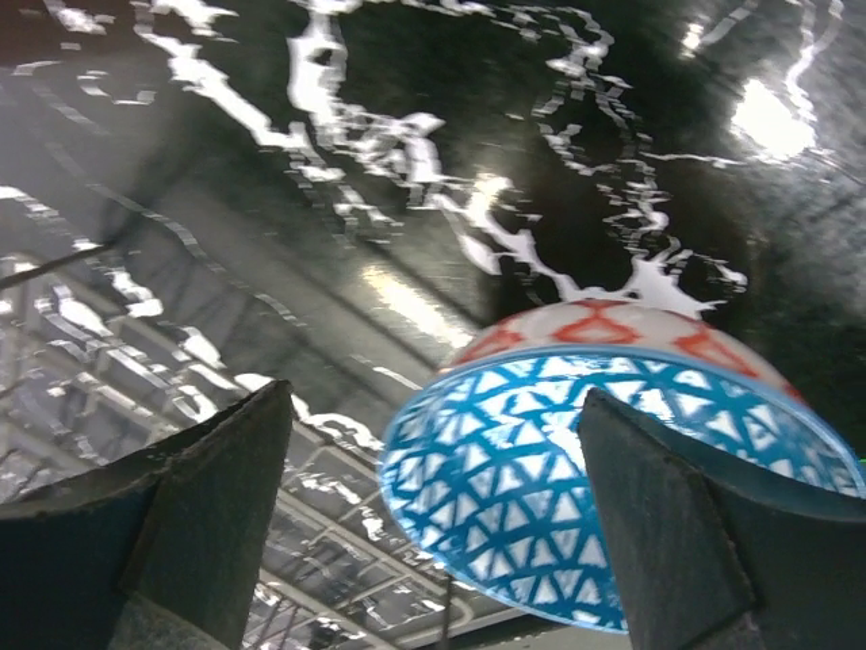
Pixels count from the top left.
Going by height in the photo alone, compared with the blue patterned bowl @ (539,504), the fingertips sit higher.
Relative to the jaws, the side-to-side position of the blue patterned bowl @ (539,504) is 1.5in to the right.
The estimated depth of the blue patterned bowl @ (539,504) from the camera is 7.3in.
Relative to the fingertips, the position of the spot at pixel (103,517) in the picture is lower.
